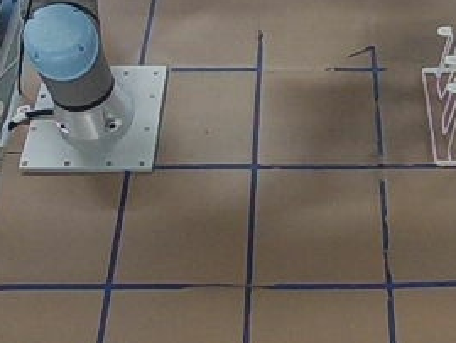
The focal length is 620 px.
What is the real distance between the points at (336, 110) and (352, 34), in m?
0.210
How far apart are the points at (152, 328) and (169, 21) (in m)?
0.692
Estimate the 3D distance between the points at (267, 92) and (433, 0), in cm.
44.5
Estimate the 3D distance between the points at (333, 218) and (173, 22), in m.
0.591
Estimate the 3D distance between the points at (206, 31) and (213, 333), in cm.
67.5
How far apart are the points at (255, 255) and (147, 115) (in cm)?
37.1
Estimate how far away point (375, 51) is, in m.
1.318
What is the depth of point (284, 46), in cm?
133.3
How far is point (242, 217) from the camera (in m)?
1.128
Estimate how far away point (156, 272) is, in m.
1.077
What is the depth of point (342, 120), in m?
1.228
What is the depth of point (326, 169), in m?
1.179
